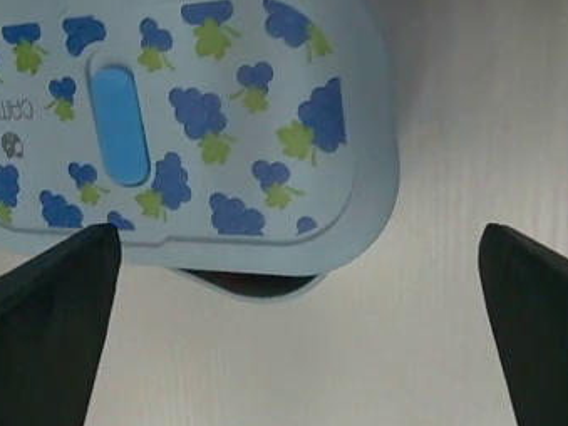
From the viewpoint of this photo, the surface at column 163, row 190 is 222 millimetres away.
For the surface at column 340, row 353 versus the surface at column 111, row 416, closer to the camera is the surface at column 340, row 353.
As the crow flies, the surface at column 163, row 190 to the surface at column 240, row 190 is 29 millimetres.
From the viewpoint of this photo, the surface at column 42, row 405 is 113 millimetres away.
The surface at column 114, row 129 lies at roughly 220 millimetres from the camera.
